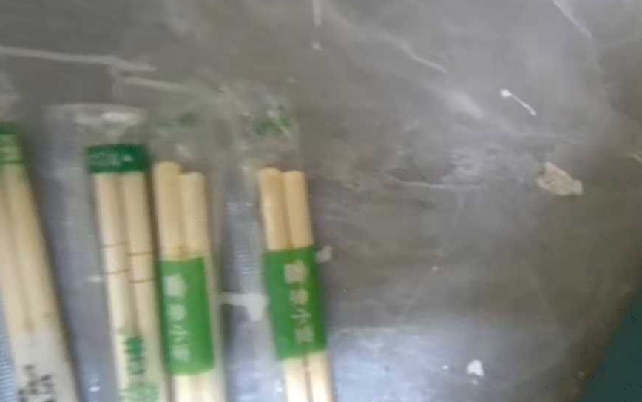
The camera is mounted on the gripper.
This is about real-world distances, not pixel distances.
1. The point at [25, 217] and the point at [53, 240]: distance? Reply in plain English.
Estimated: 0.3 inches.
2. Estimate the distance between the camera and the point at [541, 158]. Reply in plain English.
5.3 inches.
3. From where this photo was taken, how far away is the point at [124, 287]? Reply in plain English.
5.4 inches, roughly.
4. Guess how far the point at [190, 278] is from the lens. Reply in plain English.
5.3 inches from the camera.
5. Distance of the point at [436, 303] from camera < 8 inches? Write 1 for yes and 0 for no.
1
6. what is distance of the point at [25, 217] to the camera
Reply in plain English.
The depth is 5.4 inches.
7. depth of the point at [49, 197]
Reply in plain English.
Somewhere near 5.5 inches.
